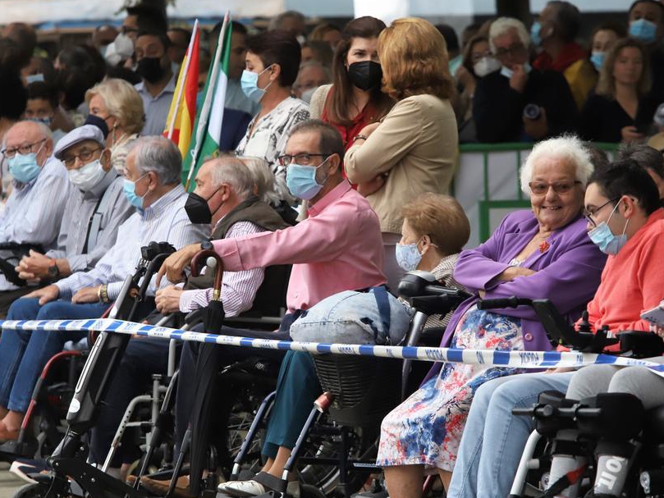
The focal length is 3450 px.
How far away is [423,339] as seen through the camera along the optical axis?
13884 millimetres

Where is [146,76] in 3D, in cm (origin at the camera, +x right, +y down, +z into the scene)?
(-133, -123, 2465)

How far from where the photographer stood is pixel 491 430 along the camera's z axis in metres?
11.7

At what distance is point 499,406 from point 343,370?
179 cm

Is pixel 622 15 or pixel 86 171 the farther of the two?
pixel 622 15

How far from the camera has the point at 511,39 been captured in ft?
75.6

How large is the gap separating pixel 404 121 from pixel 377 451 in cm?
245

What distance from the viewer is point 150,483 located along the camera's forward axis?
15.0 meters

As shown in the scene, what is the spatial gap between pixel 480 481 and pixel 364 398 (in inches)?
68.5

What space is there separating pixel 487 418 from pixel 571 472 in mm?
949

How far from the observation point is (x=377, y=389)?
13460mm

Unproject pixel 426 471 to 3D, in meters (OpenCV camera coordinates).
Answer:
(0.35, 0.83, 12.93)

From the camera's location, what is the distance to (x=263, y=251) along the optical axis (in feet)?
47.8

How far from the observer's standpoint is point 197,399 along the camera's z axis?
14855 mm

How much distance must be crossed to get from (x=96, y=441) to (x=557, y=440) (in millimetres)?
5682

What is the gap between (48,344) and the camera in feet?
59.2

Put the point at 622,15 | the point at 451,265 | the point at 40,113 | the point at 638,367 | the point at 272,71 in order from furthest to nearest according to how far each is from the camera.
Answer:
1. the point at 622,15
2. the point at 40,113
3. the point at 272,71
4. the point at 451,265
5. the point at 638,367

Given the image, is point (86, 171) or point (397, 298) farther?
point (86, 171)

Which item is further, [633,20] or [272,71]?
[633,20]

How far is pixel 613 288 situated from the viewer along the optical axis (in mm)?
12356

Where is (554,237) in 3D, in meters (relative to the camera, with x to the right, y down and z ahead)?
(0.86, -0.04, 13.33)

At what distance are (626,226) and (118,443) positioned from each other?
415 cm

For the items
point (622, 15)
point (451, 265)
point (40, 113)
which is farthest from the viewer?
point (622, 15)
